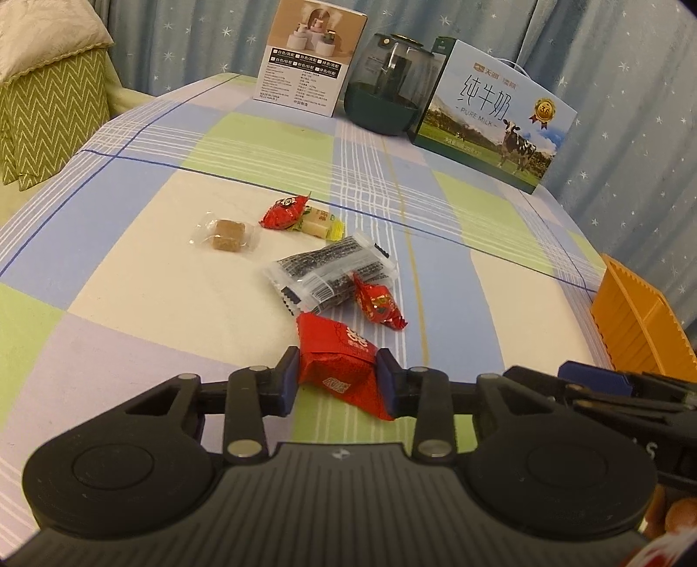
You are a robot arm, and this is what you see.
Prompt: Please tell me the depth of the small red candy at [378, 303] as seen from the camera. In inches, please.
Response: 7.5

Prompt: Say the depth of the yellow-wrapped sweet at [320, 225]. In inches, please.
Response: 9.8

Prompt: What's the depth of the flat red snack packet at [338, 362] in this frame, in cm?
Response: 14.3

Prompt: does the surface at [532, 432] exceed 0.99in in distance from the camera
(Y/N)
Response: Y

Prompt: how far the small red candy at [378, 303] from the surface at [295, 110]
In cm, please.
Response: 39.4

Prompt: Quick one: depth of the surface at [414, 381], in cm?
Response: 10.0

